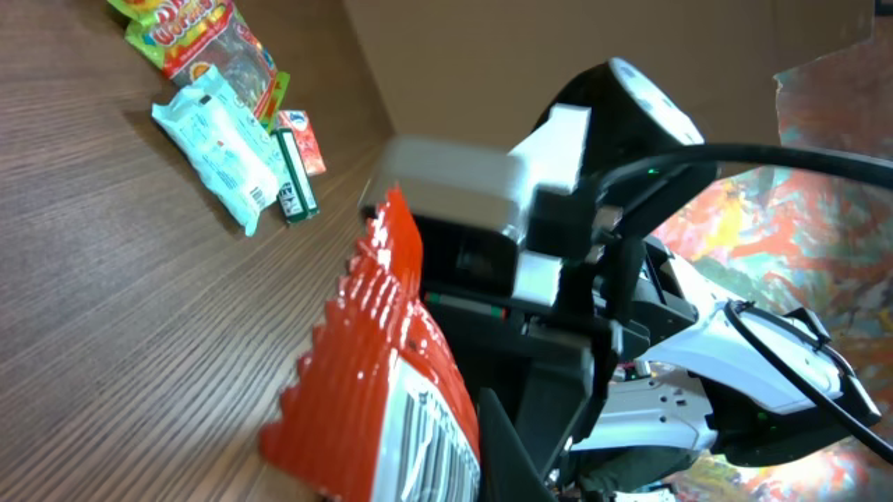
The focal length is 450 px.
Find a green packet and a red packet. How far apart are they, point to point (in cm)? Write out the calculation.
Green packet: at (296, 193), depth: about 46.6 cm
Red packet: at (293, 119), depth: about 49.0 cm
Gap in the image plane: about 8.4 cm
Depth gap = 49.0 - 46.6 = 2.4 cm
Straight-line distance = sqrt(gap in the image plane^2 + depth gap^2) = sqrt(8.4^2 + 2.4^2) = 8.7 cm
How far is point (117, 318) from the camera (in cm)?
28.8
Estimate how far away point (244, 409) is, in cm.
36.7
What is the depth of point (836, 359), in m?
0.328
